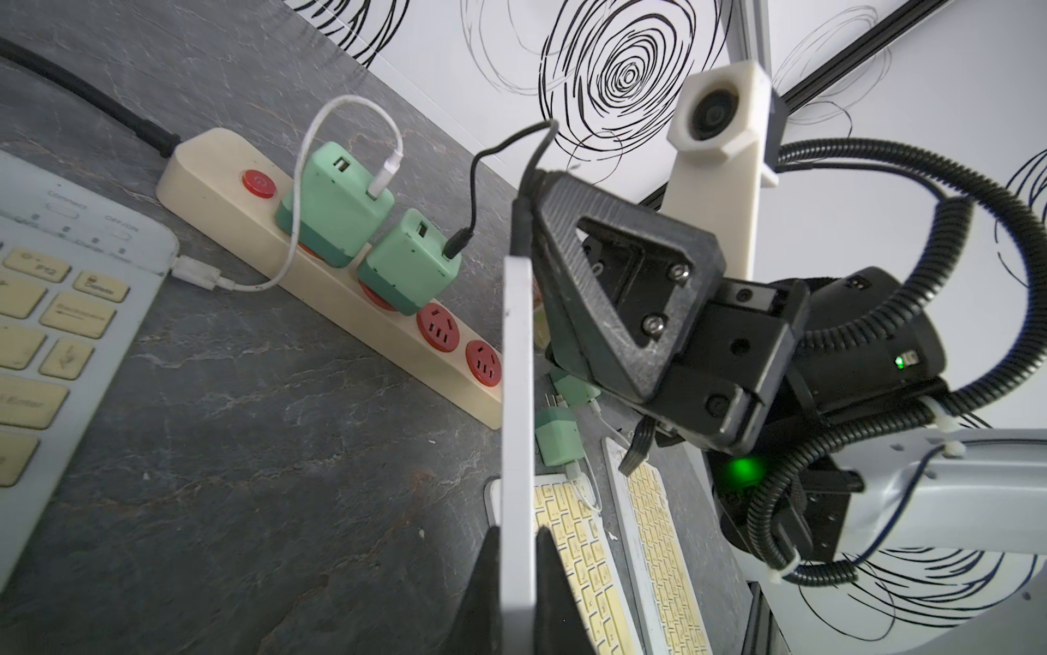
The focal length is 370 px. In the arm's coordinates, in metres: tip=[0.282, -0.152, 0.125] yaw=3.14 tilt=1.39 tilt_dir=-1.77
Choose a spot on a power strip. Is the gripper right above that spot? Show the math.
Power strip: pixel (208, 170)
Going straight down, the gripper lands at: (301, 618)
Offset right in the picture ≈ -0.128 m
Offset up in the picture ≈ 0.145 m
Picture right, in the arm's axes = (cos(yaw), sin(yaw)) = (cos(3.14), sin(3.14)) = (-1.000, 0.002)
Picture up, in the arm's axes = (-sin(yaw), cos(yaw)) = (-0.002, -1.000)
Move = offset right × picture right + offset up × picture up = -0.128 × (-1.000, 0.002) + 0.145 × (-0.002, -1.000) = (0.128, -0.145) m
Target = tip + move = (0.282, -0.152) + (0.128, -0.145) = (0.410, -0.297) m
Distance to move = √(0.128² + (-0.145)²) = 0.193 m
Lined up (within 0.02 m)? 0.193 ≥ 0.02, so no
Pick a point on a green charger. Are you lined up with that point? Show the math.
Green charger: pixel (410, 266)
Going straight down, the gripper lands at: (301, 618)
Offset right in the picture ≈ -0.033 m (measured in the arm's xy plane; from this camera angle, the point appears right of the landing spot)
Offset up in the picture ≈ 0.135 m
Picture right, in the arm's axes = (cos(yaw), sin(yaw)) = (cos(3.14), sin(3.14)) = (-1.000, 0.002)
Picture up, in the arm's axes = (-sin(yaw), cos(yaw)) = (-0.002, -1.000)
Move = offset right × picture right + offset up × picture up = -0.033 × (-1.000, 0.002) + 0.135 × (-0.002, -1.000) = (0.033, -0.135) m
Target = tip + move = (0.282, -0.152) + (0.033, -0.135) = (0.315, -0.287) m
Distance to move = √(0.033² + (-0.135)²) = 0.139 m
Lined up (within 0.02 m)? 0.139 ≥ 0.02, so no
